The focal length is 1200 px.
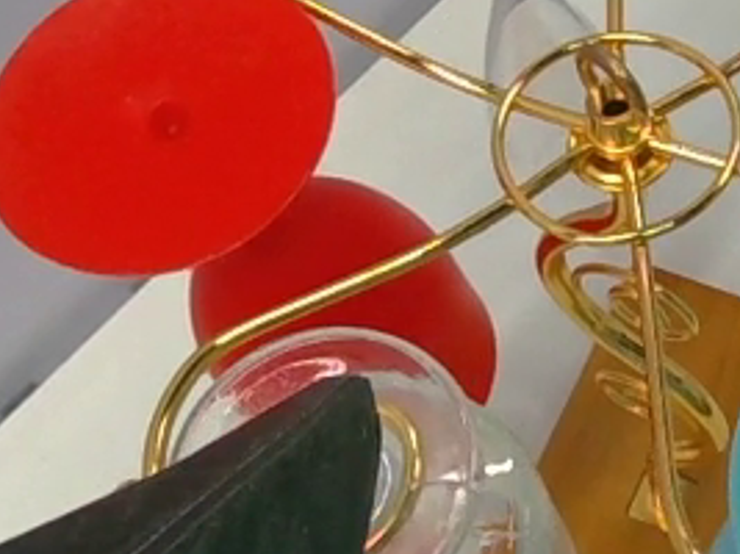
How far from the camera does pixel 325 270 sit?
0.319 meters

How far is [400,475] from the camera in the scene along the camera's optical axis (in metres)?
0.219

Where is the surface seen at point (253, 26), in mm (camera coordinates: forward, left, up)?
(272, 23, 54)

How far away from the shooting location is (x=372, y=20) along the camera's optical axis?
2.275 feet

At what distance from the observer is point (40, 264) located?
0.633m

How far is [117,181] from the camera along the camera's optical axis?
0.263 meters

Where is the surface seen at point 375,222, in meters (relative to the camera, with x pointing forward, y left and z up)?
(0.333, -0.003, 0.015)

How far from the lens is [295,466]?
0.404ft

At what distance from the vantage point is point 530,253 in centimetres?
61.6

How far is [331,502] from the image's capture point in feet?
0.440

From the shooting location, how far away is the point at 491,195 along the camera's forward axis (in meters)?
0.637

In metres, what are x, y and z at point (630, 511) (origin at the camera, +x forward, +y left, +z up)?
(0.517, -0.114, -0.103)
